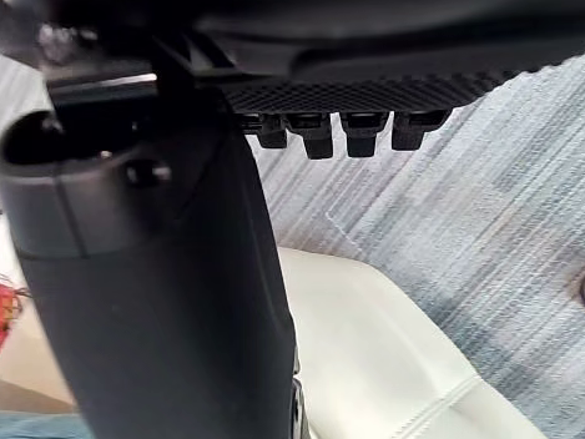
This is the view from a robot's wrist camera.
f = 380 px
### How much distance separates the camera from the surface at column 536, row 419?
(A) 10.7 in (B) 20.3 in (C) 38.7 in
(B) 20.3 in

### Is the surface at column 251, row 418 more than 4.5 in from where the picture was taken?
(A) No (B) Yes
(A) No

### I want to know how far the surface at column 545, row 54 is from the camera.
(A) 0.6 in (B) 1.2 in (C) 0.4 in (D) 2.1 in
(D) 2.1 in

### Which one's further back, the surface at column 137, row 19 or the surface at column 248, row 109?
(A) the surface at column 248, row 109 (B) the surface at column 137, row 19
(A) the surface at column 248, row 109

### I want to know how far the surface at column 545, row 54 is from the surface at column 251, row 418.
(A) 5.6 in (B) 10.1 in (C) 18.2 in (D) 3.1 in
(D) 3.1 in

### How far away from the viewer does the surface at column 425, row 99 sit?
(A) 7.6 in (B) 4.6 in (C) 2.8 in (D) 12.3 in
(C) 2.8 in

### Estimate how far from the lens the surface at column 459, row 71 is.
(A) 1.1 in (B) 2.3 in
(B) 2.3 in

